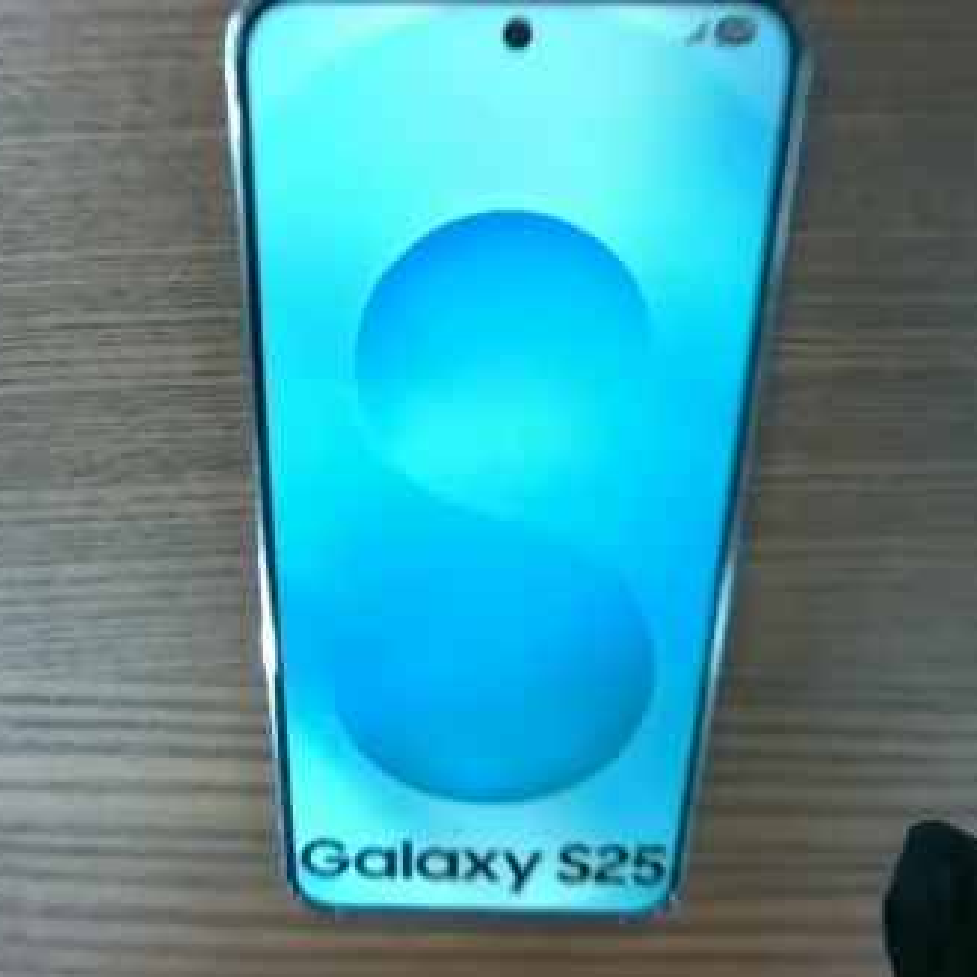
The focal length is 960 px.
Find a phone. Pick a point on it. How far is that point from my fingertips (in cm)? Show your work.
Where the fingertips would meet: at (421, 874), depth ≈ 9.5 cm
Phone: at (519, 161), depth ≈ 11.9 cm
Ahead = object depth − fingertip depth = 11.9 − 9.5 = 2.4 cm
Right of the fingertips ≈ 1.2 cm
Down from the fingertips ≈ -8.0 cm
Straight-line distance = √(ahead² + right² + down²) = √(2.4² + 1.2² + (-8.0)²) = 8.4 cm
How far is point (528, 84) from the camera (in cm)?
11.5
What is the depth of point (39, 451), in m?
0.145
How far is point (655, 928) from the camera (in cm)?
18.3
